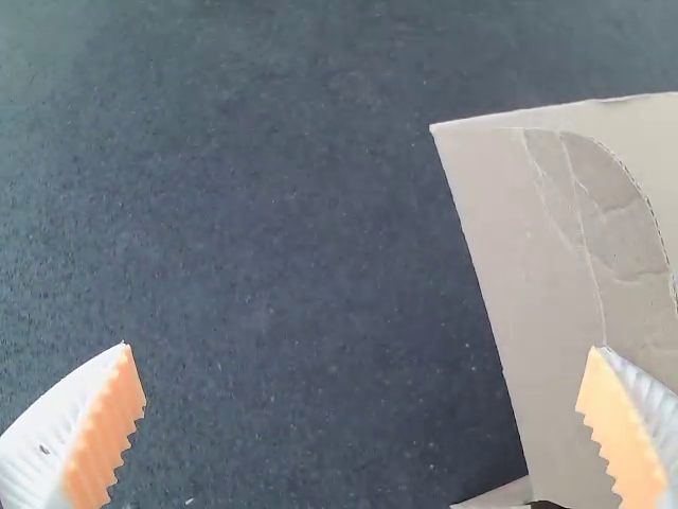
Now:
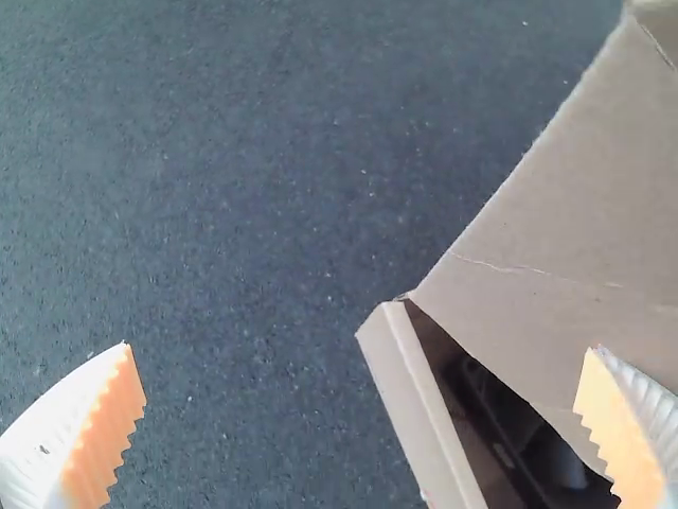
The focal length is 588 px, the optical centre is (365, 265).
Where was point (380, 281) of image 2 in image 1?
[477, 451]
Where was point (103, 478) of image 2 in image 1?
on the gripper
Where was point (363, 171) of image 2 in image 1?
[467, 346]
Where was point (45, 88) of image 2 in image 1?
[132, 208]
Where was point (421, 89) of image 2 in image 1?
hidden
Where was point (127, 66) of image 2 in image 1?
[227, 202]
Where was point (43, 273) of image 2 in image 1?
hidden
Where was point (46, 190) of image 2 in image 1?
[137, 325]
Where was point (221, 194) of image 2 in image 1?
[330, 358]
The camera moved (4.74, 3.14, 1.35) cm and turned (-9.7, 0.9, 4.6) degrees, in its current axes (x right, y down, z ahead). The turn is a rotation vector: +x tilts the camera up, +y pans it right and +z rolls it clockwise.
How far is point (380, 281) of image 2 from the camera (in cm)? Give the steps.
In image 1: (477, 451)
Lens distortion: too large to triangulate
Estimated depth ≈ 26.0 cm
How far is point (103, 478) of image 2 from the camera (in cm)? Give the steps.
In image 1: it moves with the camera, so can't triangulate
Estimated depth ≈ 10.0 cm
